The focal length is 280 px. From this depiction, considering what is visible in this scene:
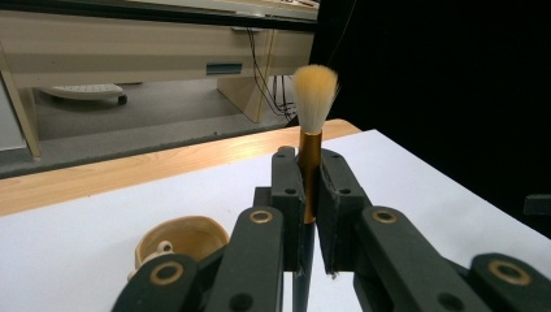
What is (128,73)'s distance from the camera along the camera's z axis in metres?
1.281

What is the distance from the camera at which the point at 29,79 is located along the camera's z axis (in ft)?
3.587

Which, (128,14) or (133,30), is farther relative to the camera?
(133,30)

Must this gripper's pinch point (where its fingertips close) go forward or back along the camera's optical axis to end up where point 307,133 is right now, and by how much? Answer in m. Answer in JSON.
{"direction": "back", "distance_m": 0.019}

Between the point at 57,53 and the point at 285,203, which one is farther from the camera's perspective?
the point at 57,53

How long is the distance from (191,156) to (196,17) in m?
0.722

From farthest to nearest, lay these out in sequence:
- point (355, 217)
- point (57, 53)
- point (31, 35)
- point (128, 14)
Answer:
1. point (57, 53)
2. point (31, 35)
3. point (128, 14)
4. point (355, 217)

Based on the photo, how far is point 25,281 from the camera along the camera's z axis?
0.262 metres

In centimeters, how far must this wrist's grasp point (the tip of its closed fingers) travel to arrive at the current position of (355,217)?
3.8

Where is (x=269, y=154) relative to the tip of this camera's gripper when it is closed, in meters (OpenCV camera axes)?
(-0.019, -0.009, 0.403)

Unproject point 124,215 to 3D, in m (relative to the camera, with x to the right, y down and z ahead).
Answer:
(-0.184, 0.073, 0.343)

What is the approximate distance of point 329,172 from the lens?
90mm

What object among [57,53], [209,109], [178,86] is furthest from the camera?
[178,86]

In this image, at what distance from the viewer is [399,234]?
2.50 inches

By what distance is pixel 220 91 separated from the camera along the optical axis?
2159mm

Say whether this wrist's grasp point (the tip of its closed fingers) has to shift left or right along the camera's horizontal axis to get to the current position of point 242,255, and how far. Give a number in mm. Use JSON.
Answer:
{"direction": "left", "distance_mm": 17}

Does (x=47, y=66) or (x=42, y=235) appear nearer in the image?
(x=42, y=235)

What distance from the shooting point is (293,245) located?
0.082 m

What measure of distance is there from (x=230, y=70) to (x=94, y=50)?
64.7cm

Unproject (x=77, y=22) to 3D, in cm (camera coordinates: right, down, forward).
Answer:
(-76.1, -51.2, 107.6)

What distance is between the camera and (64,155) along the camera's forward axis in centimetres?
126.8

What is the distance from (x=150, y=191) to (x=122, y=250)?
0.310ft

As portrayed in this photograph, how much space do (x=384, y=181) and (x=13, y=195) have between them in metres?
0.555

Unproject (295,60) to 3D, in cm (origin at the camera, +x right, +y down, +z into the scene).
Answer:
(13.4, -59.9, 177.3)

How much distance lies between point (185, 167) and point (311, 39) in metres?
1.528

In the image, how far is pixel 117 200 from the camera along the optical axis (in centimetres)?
35.8

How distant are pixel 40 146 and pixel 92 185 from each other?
1212mm
